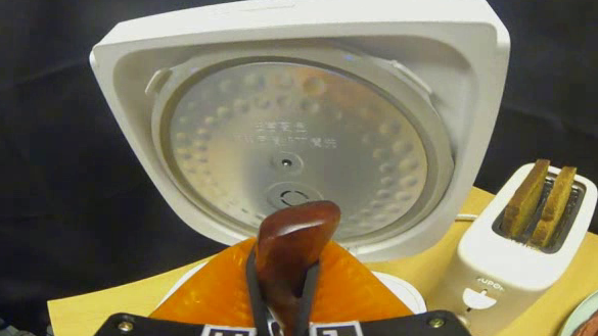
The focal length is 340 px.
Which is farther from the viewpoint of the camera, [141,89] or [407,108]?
[141,89]

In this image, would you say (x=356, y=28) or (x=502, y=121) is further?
(x=502, y=121)

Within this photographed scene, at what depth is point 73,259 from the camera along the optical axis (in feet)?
2.707

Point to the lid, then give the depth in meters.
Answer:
(296, 133), 0.179 meters

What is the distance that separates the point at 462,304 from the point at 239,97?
0.321 metres

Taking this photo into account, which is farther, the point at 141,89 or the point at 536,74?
the point at 536,74

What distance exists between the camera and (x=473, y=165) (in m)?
0.164

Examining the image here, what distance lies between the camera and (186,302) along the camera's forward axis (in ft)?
0.316

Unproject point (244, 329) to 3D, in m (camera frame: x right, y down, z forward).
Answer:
(-0.013, 0.052, 0.080)

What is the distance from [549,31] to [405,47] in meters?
0.396

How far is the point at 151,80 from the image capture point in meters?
0.168

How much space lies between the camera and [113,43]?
0.146 meters

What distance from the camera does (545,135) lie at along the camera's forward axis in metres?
0.403

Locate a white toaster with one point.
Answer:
(520, 250)

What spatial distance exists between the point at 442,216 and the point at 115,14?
2.542 feet

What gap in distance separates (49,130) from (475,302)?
0.899 m

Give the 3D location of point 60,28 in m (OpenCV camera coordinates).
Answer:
(-0.550, -0.330, 0.536)

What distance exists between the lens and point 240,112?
0.177 m

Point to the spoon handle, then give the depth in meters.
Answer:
(290, 240), 0.107 meters

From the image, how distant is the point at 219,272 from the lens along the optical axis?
117mm
